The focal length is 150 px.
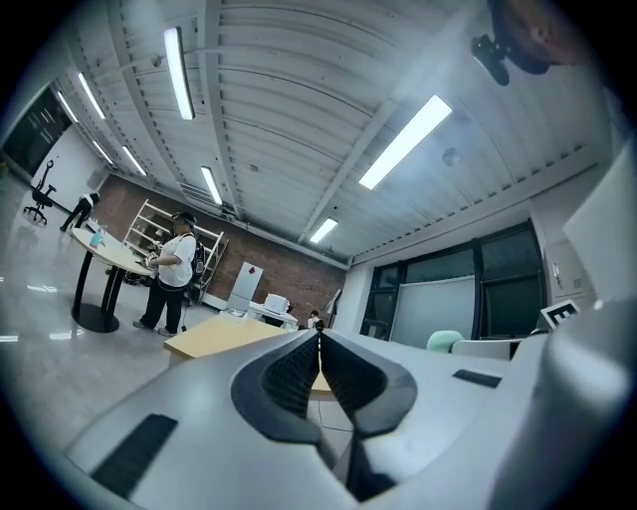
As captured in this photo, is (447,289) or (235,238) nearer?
(447,289)

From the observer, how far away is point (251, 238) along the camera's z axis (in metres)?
4.454

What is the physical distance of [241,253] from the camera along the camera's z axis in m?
4.270

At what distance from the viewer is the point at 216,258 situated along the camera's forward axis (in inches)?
150.38

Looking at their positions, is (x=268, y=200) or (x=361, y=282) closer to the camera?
(x=268, y=200)

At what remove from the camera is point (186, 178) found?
3.176 meters

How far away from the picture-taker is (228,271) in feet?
13.241

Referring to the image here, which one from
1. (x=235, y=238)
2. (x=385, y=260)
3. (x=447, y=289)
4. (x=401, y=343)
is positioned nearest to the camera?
(x=447, y=289)

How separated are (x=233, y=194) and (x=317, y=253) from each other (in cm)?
283.9

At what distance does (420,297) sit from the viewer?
2571 mm

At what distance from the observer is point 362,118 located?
1.252 m

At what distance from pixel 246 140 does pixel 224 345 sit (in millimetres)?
2643

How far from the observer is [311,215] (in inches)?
134.48

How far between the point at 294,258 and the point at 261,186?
2459mm

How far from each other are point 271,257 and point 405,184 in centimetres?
395.5

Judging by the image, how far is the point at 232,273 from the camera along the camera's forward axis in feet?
13.330

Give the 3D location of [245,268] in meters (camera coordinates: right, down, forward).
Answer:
(-1.852, 0.347, 3.592)

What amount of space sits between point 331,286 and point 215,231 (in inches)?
163.79

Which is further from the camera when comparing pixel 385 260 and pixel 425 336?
pixel 385 260

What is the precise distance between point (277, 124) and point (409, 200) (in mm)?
2217

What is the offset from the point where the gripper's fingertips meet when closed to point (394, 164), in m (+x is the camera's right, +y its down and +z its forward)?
(0.784, -0.989, 1.217)

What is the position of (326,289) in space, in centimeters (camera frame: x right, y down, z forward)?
(28.6, 114.4, 488.0)

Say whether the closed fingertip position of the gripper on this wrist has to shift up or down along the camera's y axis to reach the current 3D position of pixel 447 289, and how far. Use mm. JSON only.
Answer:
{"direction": "down", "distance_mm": 550}

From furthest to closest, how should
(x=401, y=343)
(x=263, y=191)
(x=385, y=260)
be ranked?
1. (x=385, y=260)
2. (x=263, y=191)
3. (x=401, y=343)

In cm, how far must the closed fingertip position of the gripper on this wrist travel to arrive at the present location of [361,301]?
410.8

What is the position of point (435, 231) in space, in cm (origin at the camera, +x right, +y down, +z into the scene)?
(207.0, -41.1, 225.1)

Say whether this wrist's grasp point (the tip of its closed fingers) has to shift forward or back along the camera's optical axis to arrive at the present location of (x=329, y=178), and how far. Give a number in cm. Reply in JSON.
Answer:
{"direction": "forward", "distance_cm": 213.1}
